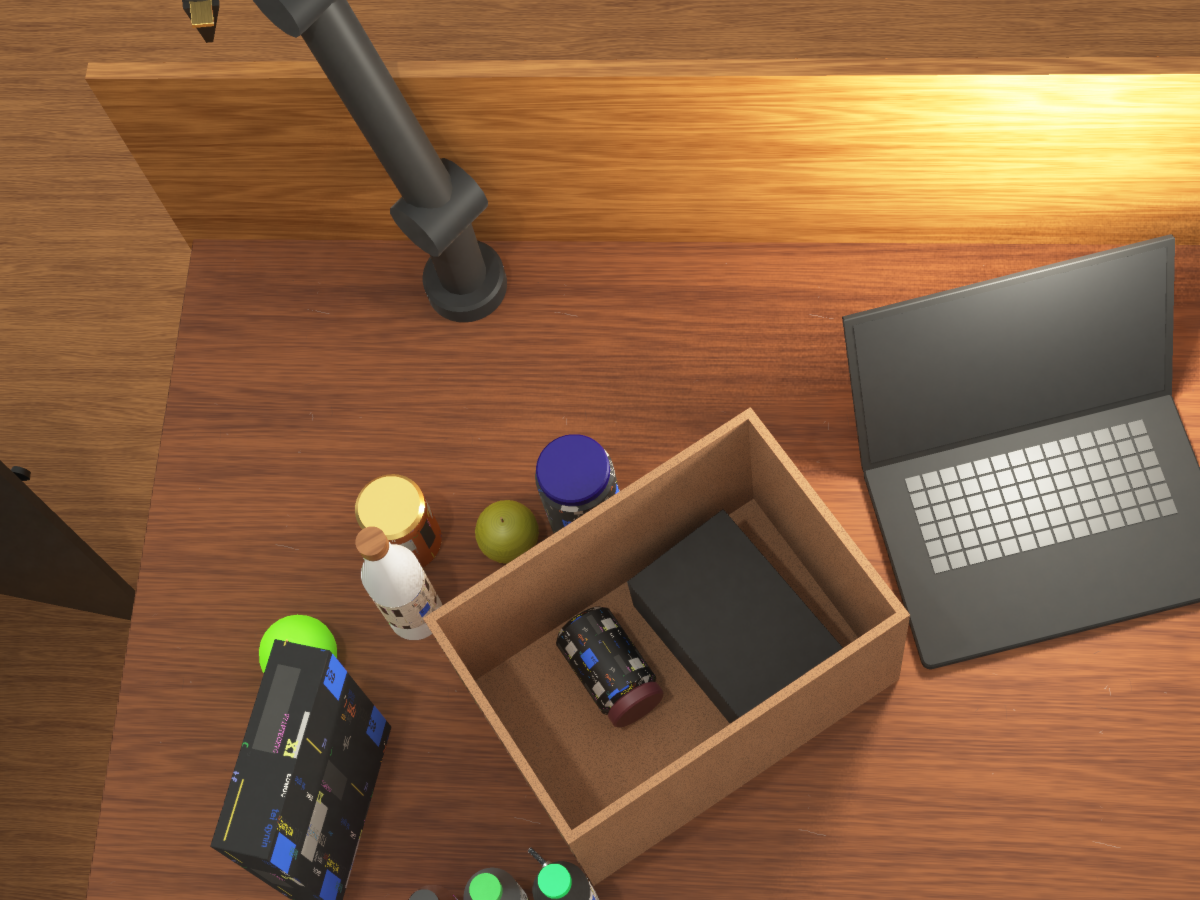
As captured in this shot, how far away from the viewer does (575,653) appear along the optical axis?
193.7 cm

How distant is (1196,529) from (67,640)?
5.653 feet

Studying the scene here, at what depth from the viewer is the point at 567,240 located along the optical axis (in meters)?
2.192

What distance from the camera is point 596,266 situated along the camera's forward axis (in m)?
2.177

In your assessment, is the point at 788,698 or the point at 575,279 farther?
the point at 575,279

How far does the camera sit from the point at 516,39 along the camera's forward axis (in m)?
3.234

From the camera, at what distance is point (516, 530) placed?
1996 millimetres

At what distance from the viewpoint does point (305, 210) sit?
2164 mm

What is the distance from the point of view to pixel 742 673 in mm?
1885

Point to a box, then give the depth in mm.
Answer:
(730, 617), 1908 mm

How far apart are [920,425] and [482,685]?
21.31 inches

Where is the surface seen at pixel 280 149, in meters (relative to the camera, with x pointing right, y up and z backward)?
(-0.347, 0.326, -2.042)

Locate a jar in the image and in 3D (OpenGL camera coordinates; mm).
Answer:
[609, 666], at (10, -221, -1918)

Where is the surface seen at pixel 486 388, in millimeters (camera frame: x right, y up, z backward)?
(-129, 70, -2131)

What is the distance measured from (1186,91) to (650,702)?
80.7 cm

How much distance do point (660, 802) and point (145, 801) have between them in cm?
57.6

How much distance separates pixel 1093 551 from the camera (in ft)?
6.474

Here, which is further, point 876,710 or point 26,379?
point 26,379

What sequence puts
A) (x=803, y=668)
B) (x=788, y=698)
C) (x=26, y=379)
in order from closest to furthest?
1. (x=788, y=698)
2. (x=803, y=668)
3. (x=26, y=379)
